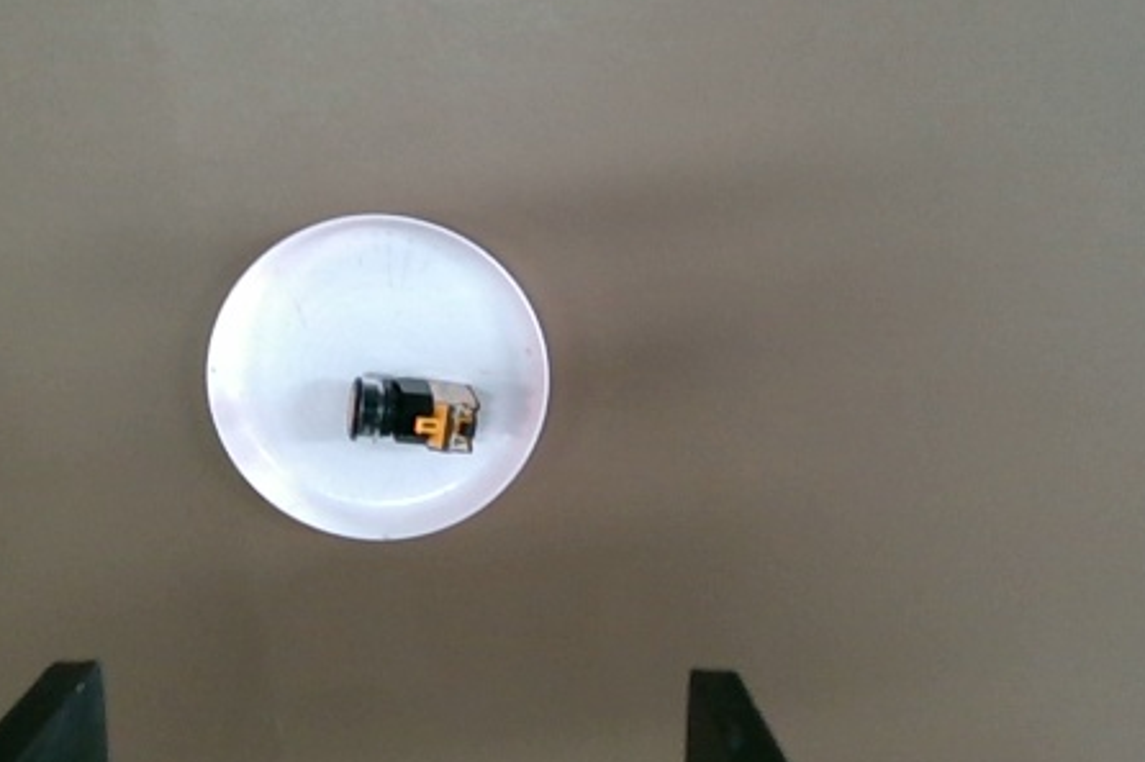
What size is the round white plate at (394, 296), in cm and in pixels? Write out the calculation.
Actual size ≈ 18.6 cm
Opposite edges: (209, 378), (548, 378)
Size in pixels = 548 − 209 = 339 px
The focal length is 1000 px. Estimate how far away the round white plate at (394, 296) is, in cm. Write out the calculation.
Depth = focal length × actual size ÷ size in pixels = 1000 × 18.6 ÷ 339 = 54.9 cm
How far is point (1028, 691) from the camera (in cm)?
62.6
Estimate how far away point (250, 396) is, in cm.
55.5
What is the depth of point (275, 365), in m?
0.55
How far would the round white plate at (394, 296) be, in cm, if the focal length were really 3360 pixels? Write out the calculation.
Depth = focal length × actual size ÷ size in pixels = 3360 × 18.6 ÷ 339 = 184.4 cm
